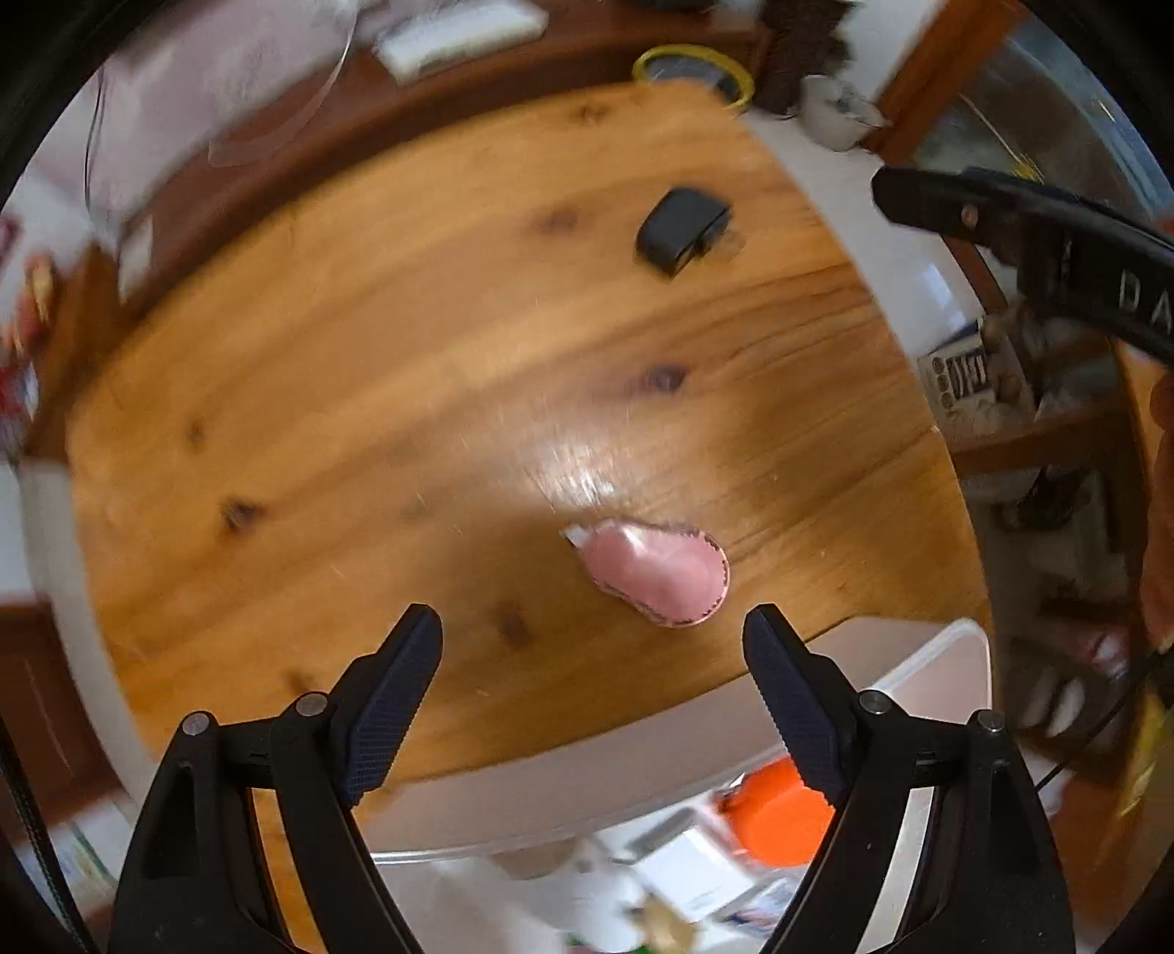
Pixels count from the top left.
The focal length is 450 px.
**If the white bin at 947,661 were slid sideways to the farther side edge of the photo, which edge would it reach, left or right?**
left

**Sharing only one half of the picture, left or right, which half would mostly show the white bin at 947,661?**
right

